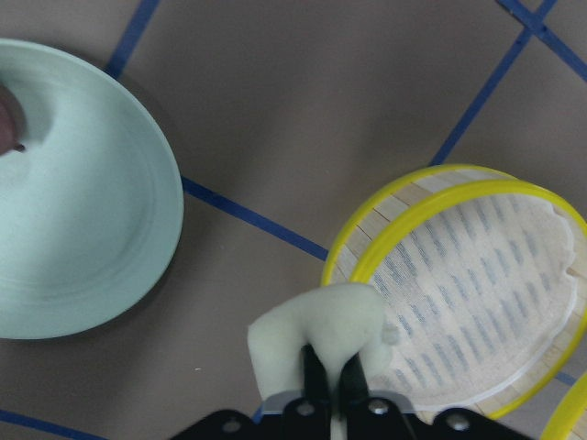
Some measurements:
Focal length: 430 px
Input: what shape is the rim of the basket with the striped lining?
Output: round, like a ring
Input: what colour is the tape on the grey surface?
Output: the tape is blue.
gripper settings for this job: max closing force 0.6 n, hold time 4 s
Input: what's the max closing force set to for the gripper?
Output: the max closing force is set to 0.6 n.
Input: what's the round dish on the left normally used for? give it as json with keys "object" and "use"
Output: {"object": "round dish", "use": "holding or serving food"}
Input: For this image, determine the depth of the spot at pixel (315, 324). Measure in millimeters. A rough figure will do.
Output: It's about 170 mm away.
